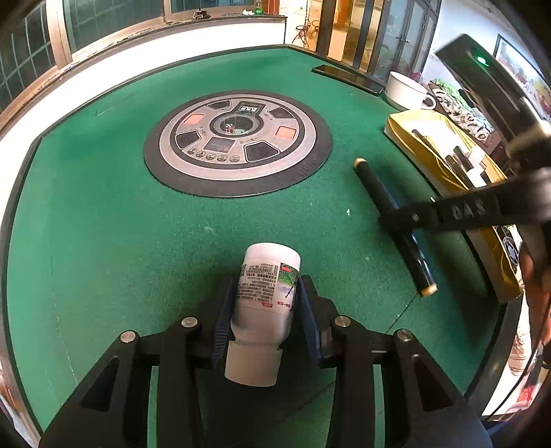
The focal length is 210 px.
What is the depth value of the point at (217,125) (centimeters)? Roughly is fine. 24 centimeters
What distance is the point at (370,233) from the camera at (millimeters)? 167 millimeters
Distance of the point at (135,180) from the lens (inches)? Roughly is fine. 8 inches
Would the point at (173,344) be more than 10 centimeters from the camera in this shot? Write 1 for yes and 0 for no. 0
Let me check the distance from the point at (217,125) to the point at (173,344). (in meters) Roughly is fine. 0.24 meters
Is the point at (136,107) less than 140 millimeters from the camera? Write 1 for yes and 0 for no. 0
